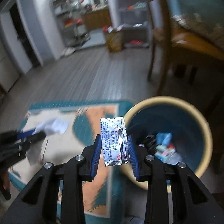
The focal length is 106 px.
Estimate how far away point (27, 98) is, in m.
0.965
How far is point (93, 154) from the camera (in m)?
0.085
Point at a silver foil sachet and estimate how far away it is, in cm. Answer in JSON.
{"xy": [114, 141], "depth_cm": 12.7}
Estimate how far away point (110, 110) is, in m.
0.337
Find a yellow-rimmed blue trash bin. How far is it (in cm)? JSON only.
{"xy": [202, 124], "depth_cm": 22.3}
